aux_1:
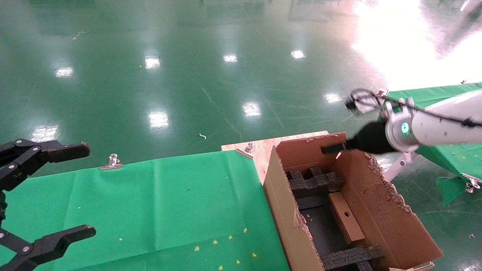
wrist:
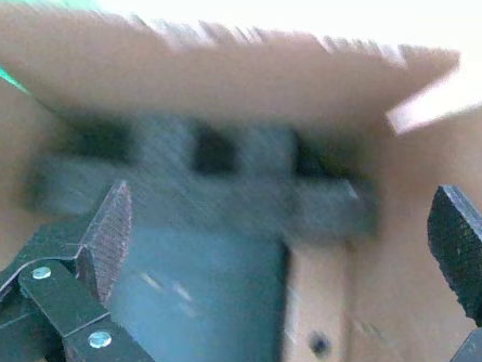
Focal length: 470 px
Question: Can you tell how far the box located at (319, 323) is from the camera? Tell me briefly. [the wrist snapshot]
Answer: Approximately 0.43 m.

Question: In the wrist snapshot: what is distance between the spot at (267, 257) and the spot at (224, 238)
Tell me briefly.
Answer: Just about 0.04 m.

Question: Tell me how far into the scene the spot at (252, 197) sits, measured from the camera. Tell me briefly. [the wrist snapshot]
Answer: Depth: 0.36 m.

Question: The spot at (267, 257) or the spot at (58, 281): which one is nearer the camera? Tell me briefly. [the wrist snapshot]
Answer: The spot at (58, 281).

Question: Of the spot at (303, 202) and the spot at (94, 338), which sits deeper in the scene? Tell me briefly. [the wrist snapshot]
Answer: It's the spot at (303, 202).

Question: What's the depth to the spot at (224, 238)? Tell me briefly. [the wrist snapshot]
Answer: About 0.43 m.

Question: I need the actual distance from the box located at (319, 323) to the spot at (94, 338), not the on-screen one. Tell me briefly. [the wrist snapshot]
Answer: I get 0.37 m.

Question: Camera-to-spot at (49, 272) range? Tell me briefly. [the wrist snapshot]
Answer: Its depth is about 0.10 m.

